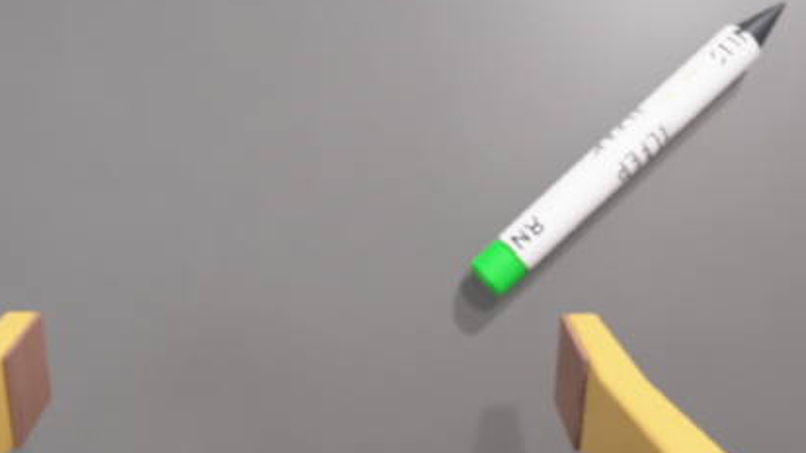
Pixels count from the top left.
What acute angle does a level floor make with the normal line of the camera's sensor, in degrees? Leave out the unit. 84
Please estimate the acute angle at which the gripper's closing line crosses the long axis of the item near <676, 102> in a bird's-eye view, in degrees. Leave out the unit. 42
